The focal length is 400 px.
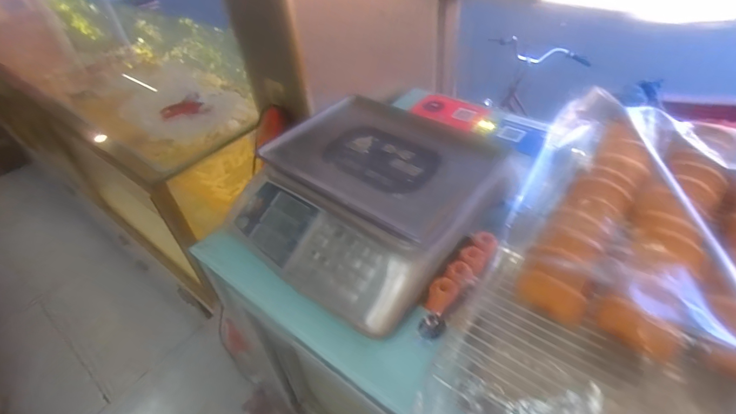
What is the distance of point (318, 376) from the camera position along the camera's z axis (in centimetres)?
83.7

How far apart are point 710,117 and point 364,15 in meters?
2.020

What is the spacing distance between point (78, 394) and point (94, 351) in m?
0.141

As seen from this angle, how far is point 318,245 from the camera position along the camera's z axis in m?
0.535

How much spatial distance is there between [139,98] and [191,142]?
13.01 inches

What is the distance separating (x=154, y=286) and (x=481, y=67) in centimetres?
166.5

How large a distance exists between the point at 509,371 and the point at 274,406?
930 mm

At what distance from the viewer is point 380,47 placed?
2.725ft

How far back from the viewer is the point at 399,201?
1.733ft

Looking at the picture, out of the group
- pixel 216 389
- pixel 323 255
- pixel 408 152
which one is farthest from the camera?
pixel 216 389

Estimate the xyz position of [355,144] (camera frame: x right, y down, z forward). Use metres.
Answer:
(-0.020, -0.098, 0.623)

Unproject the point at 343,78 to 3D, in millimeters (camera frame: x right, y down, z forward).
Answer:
(-48, -255, 789)

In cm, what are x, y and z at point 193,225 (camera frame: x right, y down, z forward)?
(-37.8, 4.0, 86.4)

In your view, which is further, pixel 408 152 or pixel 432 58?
pixel 432 58

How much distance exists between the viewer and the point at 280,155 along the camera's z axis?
0.604m

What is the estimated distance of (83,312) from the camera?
1439mm

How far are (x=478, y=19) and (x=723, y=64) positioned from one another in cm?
133.6

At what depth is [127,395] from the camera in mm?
1305

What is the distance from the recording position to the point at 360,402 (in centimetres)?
82.5

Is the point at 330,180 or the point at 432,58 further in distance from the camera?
the point at 432,58

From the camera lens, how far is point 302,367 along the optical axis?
2.740ft

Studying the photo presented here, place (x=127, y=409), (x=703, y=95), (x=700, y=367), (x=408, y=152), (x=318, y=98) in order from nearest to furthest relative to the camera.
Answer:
(x=700, y=367) < (x=408, y=152) < (x=318, y=98) < (x=127, y=409) < (x=703, y=95)

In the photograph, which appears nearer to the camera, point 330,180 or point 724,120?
point 330,180
